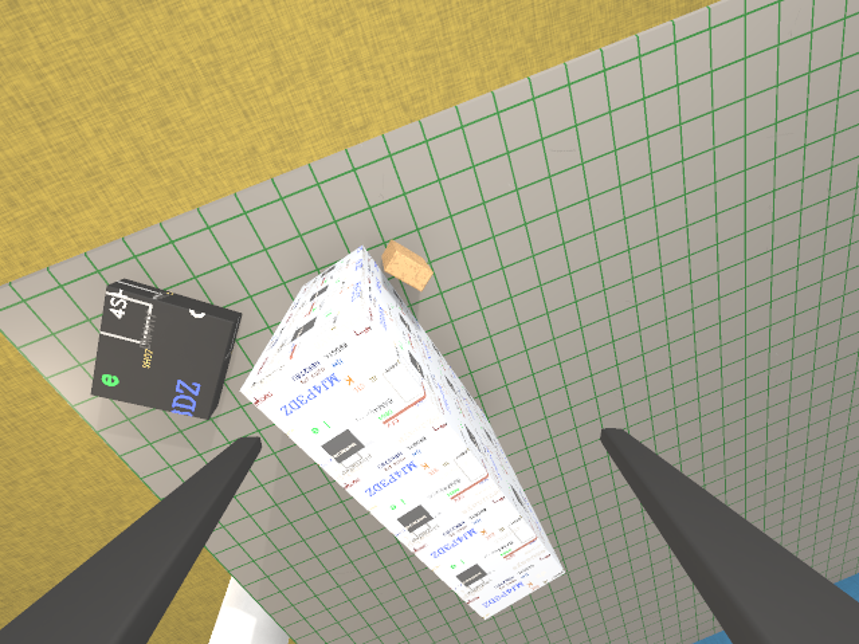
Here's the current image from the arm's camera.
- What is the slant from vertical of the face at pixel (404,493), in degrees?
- 90°
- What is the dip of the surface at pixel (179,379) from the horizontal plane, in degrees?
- 0°
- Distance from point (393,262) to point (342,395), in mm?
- 111 millimetres
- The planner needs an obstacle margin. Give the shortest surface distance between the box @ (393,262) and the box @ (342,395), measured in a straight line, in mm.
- 7 millimetres
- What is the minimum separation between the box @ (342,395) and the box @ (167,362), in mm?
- 51 millimetres
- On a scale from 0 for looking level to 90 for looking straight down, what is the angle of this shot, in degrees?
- 67°
